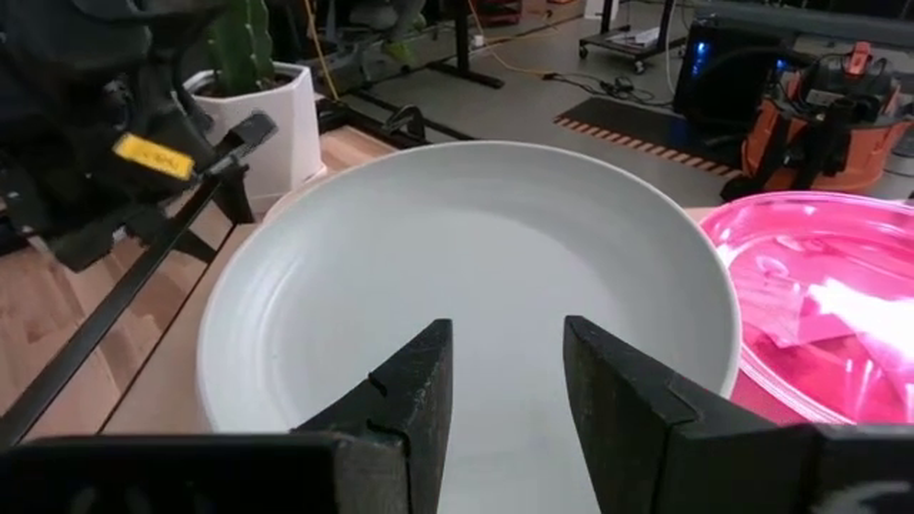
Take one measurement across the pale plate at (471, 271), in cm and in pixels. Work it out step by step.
Actual size ~ 18.1 cm
Edge pixels: (200, 327), (739, 327)
Size in pixels = 739 - 200 = 539 px
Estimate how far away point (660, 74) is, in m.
3.407
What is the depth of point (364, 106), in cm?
321.5
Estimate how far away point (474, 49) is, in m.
4.041
